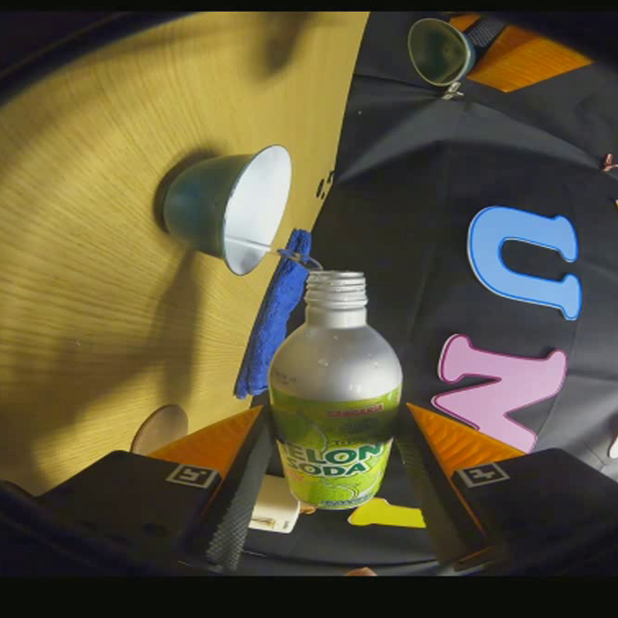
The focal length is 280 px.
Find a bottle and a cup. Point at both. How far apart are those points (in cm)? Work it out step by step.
Bottle: at (335, 378), depth ≈ 11.0 cm
Cup: at (207, 191), depth ≈ 11.0 cm
Difference across the image ≈ 11.4 cm
Depth difference = 11.0 - 11.0 = 0.0 cm
Total distance = √(difference across the image² + depth difference²) = √(11.4² + 0.0²) = 11.4 cm
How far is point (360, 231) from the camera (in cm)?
64.0
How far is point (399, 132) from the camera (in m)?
0.56
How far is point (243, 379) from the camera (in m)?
0.43
